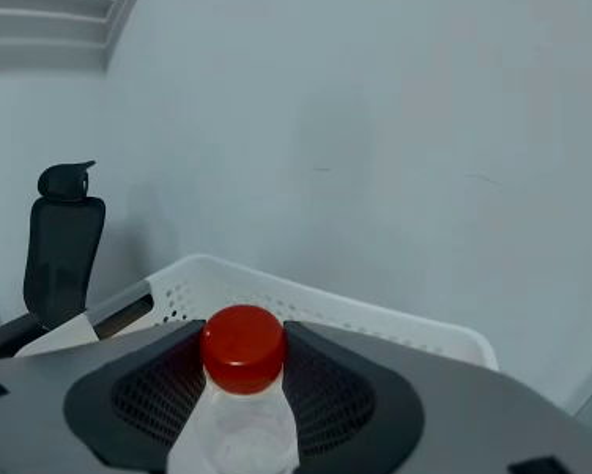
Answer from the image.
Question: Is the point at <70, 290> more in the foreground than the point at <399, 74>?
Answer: no

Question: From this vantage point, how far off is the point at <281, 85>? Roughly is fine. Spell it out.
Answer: sixty-three centimetres

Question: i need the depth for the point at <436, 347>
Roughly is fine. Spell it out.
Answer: twenty-three centimetres

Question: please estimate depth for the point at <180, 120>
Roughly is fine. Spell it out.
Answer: eighty-two centimetres

